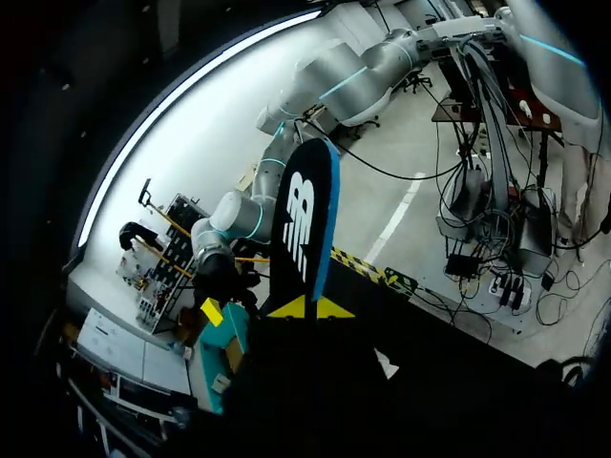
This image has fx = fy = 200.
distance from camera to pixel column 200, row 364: 2.05 meters
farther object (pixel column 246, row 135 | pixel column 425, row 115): pixel column 246, row 135
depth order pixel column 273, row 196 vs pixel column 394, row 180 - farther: pixel column 394, row 180
